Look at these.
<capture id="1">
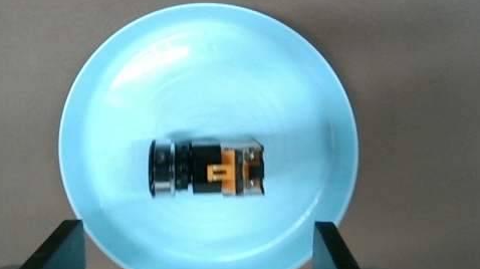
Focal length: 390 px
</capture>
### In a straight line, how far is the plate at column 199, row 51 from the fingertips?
~12.0cm

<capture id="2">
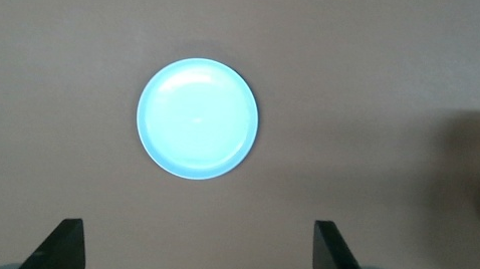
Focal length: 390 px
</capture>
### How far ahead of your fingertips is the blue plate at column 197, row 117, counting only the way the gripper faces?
~44.5cm

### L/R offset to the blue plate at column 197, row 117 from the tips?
3.1cm left

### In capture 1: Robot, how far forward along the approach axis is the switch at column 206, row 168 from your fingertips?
~6.0cm

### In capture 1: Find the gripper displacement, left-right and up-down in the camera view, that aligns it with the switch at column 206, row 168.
0.1cm right, then 1.6cm up

